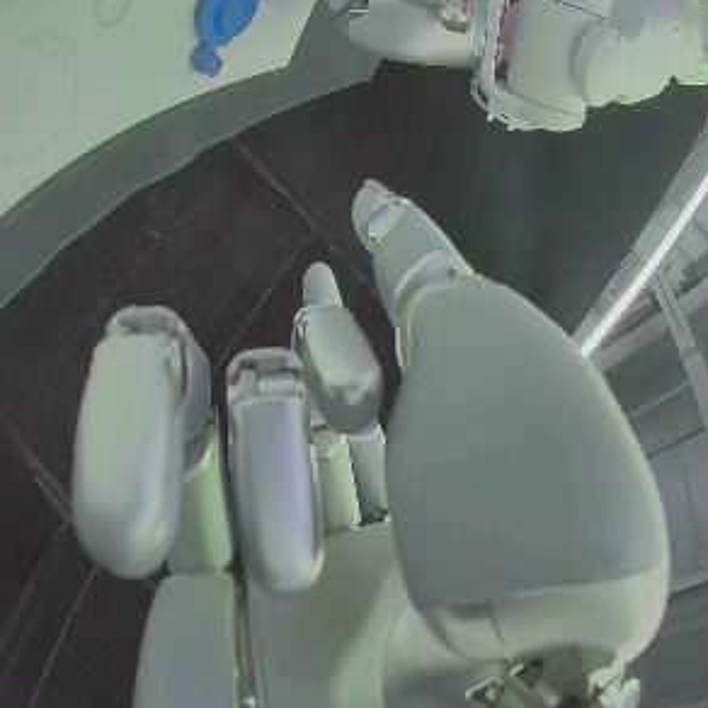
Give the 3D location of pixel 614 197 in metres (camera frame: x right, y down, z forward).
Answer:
(0.930, -0.454, 0.871)

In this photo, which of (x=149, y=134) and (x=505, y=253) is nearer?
(x=149, y=134)

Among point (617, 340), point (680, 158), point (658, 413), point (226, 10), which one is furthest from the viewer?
point (617, 340)

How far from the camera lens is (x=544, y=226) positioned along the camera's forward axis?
37.35 inches

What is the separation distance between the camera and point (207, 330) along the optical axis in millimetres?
777

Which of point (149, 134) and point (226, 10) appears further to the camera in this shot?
point (149, 134)

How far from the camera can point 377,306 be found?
1007 millimetres

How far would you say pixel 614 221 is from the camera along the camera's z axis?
2.987ft

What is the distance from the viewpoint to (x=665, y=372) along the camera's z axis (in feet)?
6.261

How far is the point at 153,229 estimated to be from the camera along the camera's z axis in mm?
713

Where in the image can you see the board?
(18, 86)

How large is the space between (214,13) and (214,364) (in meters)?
0.666

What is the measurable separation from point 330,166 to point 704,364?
246.2cm

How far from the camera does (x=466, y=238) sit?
38.63 inches

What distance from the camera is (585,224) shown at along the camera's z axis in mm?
928

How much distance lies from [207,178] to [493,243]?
88.8 cm

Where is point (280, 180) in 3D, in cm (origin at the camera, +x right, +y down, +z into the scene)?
(-22.7, -39.9, 89.7)

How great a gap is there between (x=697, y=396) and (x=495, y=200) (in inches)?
74.49
